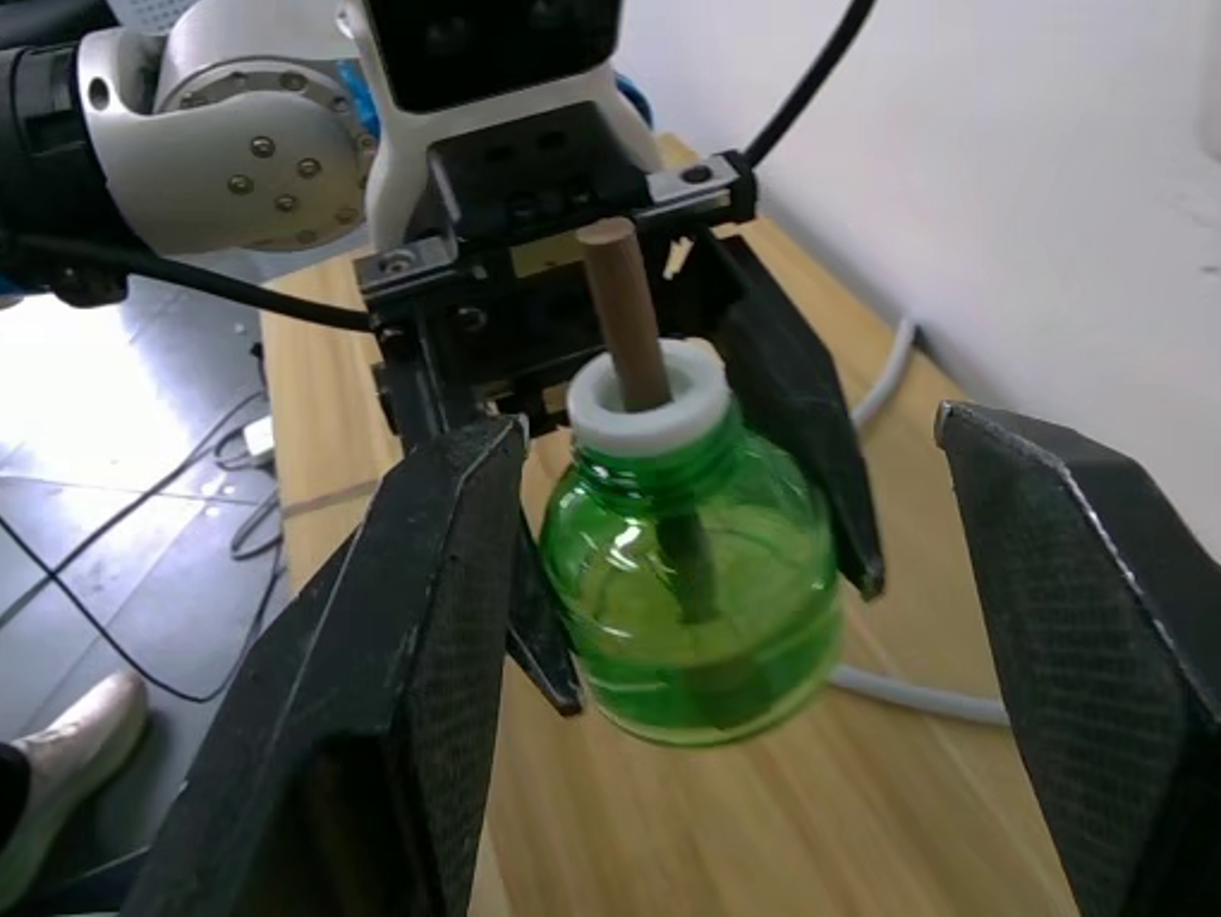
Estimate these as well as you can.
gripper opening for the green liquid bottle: 3.9 centimetres.
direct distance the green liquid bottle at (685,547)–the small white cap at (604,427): 1.9 centimetres.
